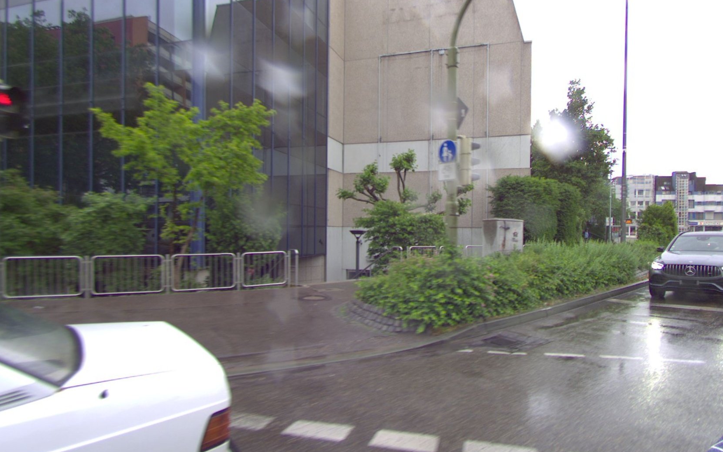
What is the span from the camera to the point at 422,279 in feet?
23.6

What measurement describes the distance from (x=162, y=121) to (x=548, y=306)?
342 inches

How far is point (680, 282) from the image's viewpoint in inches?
392

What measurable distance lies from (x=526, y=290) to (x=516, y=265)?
48 cm

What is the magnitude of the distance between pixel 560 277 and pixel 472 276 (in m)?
3.41

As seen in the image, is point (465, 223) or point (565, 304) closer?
point (565, 304)

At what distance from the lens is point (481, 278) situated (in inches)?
282

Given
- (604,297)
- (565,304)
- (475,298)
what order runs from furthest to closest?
1. (604,297)
2. (565,304)
3. (475,298)

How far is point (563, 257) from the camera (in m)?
10.2

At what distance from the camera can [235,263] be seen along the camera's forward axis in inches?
401

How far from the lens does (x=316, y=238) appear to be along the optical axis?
25899 millimetres

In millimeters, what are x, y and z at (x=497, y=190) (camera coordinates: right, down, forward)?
(6261, -1568, 19663)

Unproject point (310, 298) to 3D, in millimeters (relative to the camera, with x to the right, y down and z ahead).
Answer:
(-1054, 1454, 9080)

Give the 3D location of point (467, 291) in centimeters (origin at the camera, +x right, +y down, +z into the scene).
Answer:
(174, 104, 703)

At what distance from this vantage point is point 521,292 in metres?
8.01

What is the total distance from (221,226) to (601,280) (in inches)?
379

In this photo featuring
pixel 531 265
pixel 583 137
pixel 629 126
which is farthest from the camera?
pixel 583 137

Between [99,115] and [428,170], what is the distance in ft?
56.8

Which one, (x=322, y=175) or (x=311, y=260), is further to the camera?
(x=322, y=175)

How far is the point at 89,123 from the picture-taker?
1520 centimetres

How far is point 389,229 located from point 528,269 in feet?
19.0

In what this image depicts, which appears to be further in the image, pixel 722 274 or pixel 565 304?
pixel 722 274

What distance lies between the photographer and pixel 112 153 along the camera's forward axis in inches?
356
